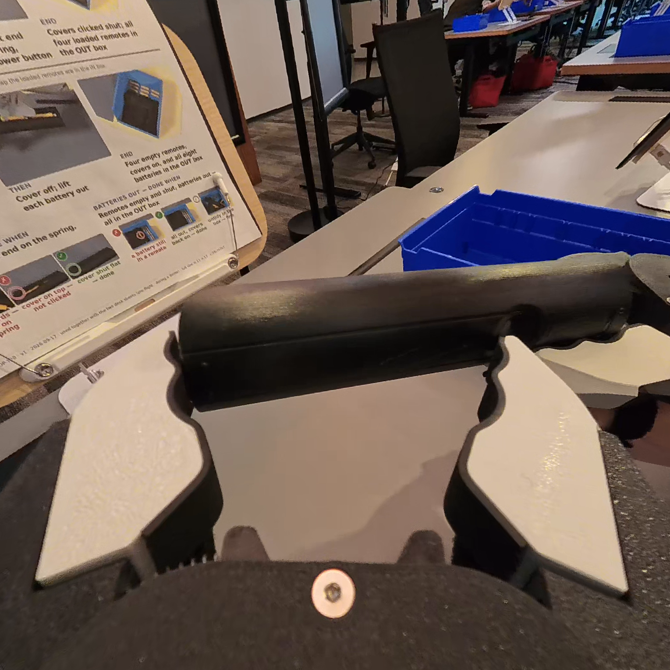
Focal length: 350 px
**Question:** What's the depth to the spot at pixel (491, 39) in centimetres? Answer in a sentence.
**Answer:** The depth is 363.4 cm.

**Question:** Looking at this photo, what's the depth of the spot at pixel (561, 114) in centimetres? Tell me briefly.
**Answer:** Maybe 127.3 cm.

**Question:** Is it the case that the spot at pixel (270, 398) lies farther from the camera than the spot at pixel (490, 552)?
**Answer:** Yes

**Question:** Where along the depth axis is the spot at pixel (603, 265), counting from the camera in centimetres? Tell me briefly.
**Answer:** Approximately 14.8 cm.

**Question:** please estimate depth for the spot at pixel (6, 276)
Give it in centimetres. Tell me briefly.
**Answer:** Roughly 27.7 cm.

